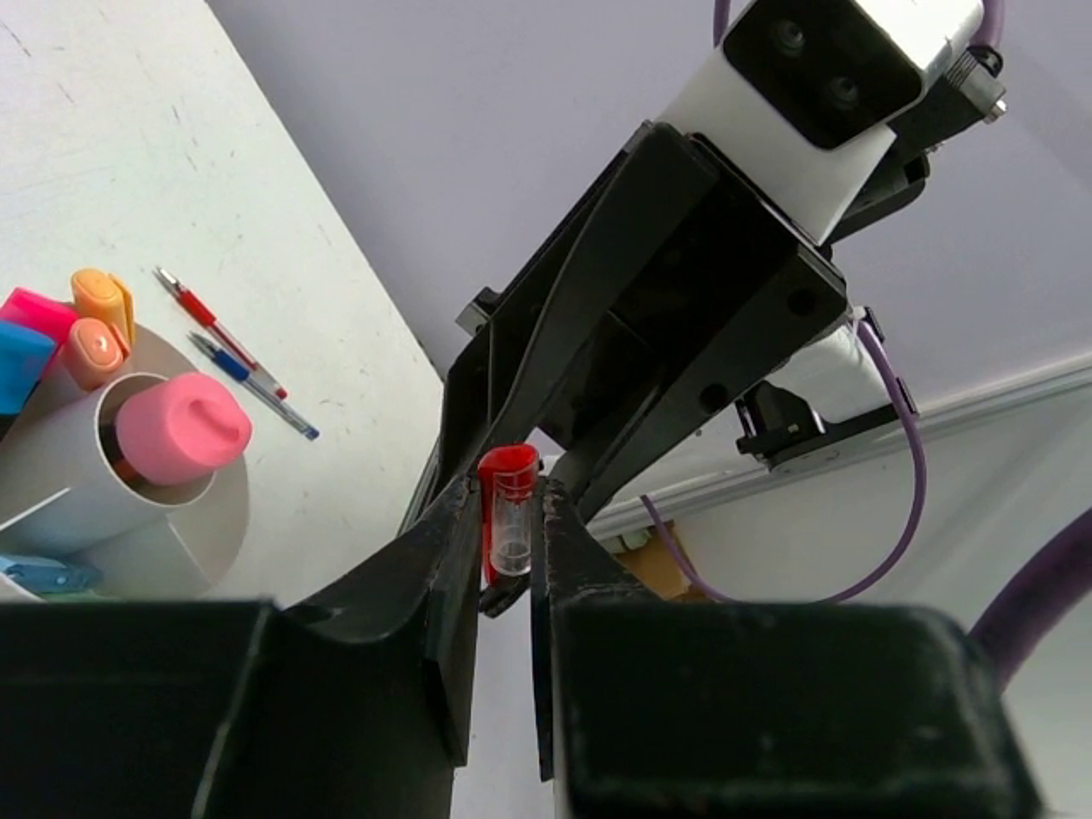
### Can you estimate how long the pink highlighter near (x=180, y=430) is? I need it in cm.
At its longest, the pink highlighter near (x=180, y=430) measures roughly 5.8 centimetres.

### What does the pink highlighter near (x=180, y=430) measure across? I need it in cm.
The estimated width of the pink highlighter near (x=180, y=430) is 4.1 centimetres.

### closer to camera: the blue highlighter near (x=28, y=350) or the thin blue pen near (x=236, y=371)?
Between the blue highlighter near (x=28, y=350) and the thin blue pen near (x=236, y=371), the one more in the foreground is the blue highlighter.

